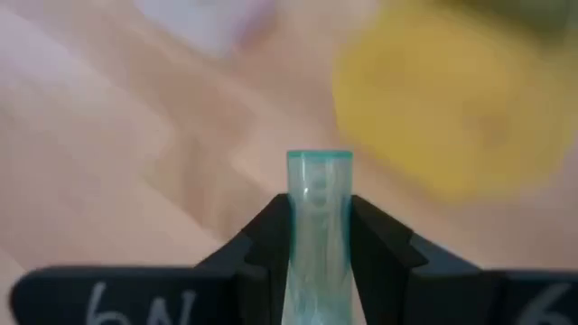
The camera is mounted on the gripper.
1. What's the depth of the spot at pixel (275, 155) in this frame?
The camera is 23.5 centimeters from the spot at pixel (275, 155).
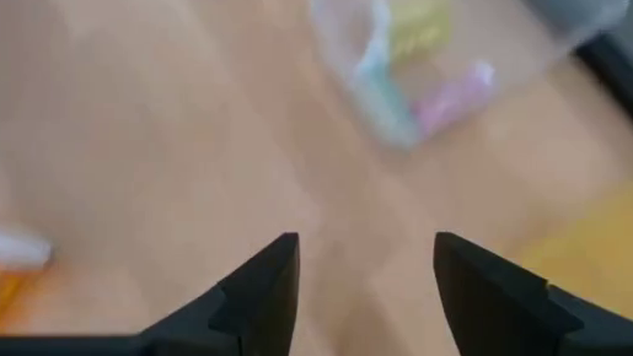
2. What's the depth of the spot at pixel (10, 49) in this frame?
The camera is 32.6 centimeters from the spot at pixel (10, 49).
